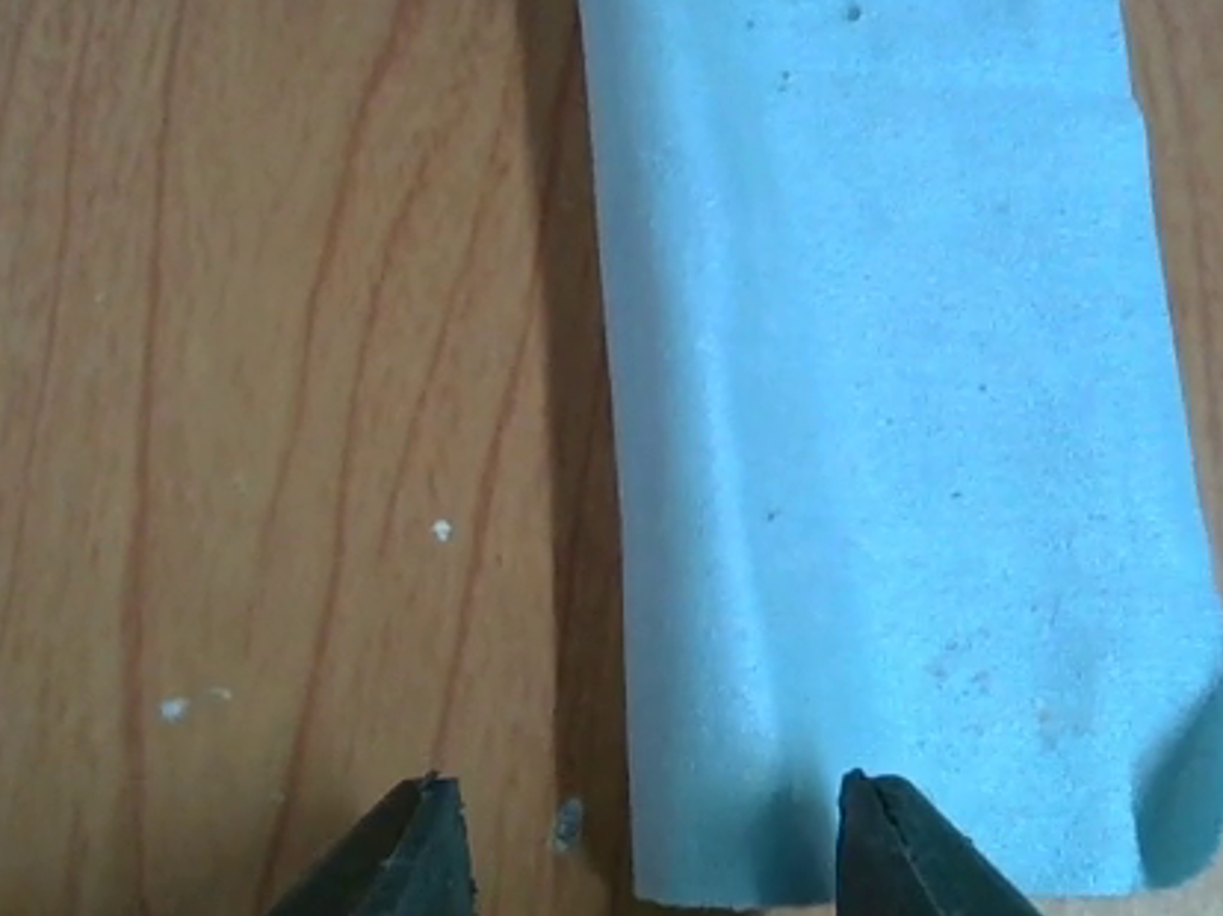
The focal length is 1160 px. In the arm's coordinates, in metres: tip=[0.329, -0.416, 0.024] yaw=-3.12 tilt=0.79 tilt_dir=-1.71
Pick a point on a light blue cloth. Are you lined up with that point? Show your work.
Light blue cloth: at (914, 530)
Where the gripper would land if lowered vertically: (645, 852)
Gap right in the picture ≈ 0.028 m
Gap up in the picture ≈ 0.030 m
Picture right, in the arm's axes = (cos(yaw), sin(yaw)) = (cos(-3.12), sin(-3.12)) = (-1.000, -0.022)
Picture up, in the arm's axes = (-sin(yaw), cos(yaw)) = (0.022, -1.000)
Move = gap right * picture right + gap up * picture up = 0.028 * (-1.000, -0.022) + 0.030 * (0.022, -1.000) = (-0.027, -0.031) m
New position = tip + move = (0.329, -0.416) + (-0.027, -0.031) = (0.302, -0.447) m
Length of the move = sqrt((-0.027)^2 + (-0.031)^2) = 0.041 m
Lined up (within 0.02 m)? 0.041 >= 0.02, so no
